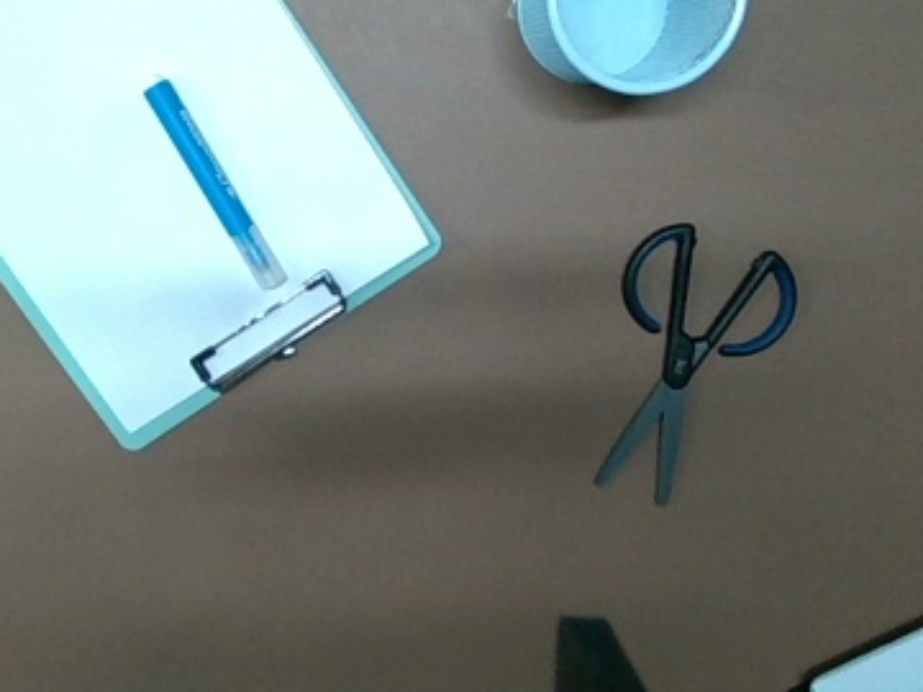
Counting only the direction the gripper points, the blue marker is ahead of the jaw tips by 38.9 cm.
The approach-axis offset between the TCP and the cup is 38.2 cm.
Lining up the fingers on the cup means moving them 17.0 cm to the right and 16.3 cm up.
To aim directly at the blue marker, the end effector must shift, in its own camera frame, up.
